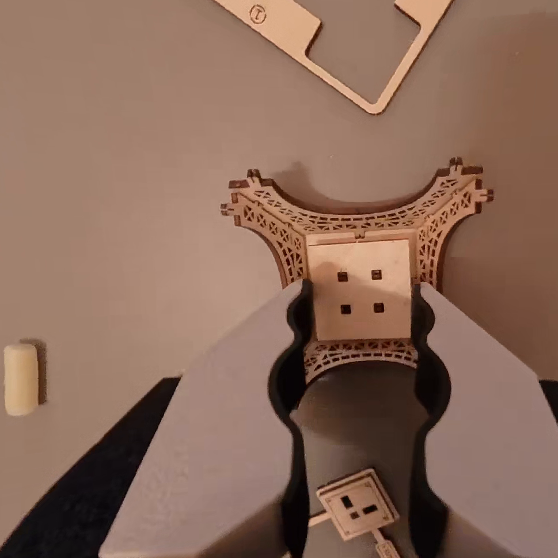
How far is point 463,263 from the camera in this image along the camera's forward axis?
15.1 cm

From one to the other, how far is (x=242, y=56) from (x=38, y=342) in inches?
4.87

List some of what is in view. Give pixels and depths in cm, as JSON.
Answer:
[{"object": "small cream cylinder", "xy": [20, 379], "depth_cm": 18.1}]

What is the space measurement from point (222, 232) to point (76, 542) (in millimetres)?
113

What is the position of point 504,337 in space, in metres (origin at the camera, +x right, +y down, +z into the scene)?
(0.081, 0.021, 0.152)

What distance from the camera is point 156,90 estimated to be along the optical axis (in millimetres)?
164

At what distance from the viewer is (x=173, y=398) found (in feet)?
0.304

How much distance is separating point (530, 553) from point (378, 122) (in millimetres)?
130

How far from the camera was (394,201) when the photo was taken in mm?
153

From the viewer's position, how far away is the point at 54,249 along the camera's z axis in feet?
0.589

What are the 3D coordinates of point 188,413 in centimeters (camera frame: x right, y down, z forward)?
(-1.6, 2.6, 8.8)

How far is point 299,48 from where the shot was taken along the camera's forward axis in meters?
0.149

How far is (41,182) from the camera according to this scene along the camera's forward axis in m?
0.176

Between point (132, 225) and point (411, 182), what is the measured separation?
95mm

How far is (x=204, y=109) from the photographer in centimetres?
16.1
